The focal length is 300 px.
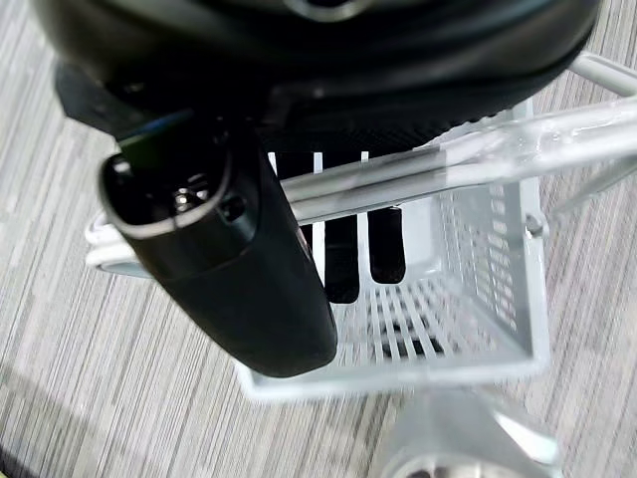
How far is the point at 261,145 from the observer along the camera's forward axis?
0.055 meters

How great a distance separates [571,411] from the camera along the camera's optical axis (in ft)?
1.674

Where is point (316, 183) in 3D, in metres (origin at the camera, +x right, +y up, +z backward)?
(-0.001, 0.021, -0.096)

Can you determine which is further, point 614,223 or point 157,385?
point 157,385

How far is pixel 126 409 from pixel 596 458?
1013 millimetres

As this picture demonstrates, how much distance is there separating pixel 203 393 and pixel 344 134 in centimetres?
81.1

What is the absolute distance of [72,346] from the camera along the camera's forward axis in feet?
2.884

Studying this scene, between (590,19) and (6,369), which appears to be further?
(6,369)

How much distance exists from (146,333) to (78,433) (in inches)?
13.92

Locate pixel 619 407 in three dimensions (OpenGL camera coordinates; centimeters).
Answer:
(50.0, -26.6, -49.1)

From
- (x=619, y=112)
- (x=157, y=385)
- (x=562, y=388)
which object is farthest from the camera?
(x=157, y=385)

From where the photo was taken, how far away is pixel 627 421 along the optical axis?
48.4cm

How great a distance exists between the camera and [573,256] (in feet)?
1.784

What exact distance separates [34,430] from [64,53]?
129.3cm

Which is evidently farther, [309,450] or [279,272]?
[309,450]

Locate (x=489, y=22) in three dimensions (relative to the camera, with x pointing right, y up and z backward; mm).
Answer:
(25, 33, -44)

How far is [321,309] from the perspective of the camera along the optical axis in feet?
0.254

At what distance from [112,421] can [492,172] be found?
1042 millimetres

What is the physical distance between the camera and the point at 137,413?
775mm

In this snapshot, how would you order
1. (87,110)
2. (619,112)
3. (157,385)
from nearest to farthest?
(87,110)
(619,112)
(157,385)

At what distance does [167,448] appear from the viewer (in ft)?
2.407

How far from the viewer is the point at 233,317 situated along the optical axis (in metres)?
0.063

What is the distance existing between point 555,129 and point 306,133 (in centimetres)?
8.3
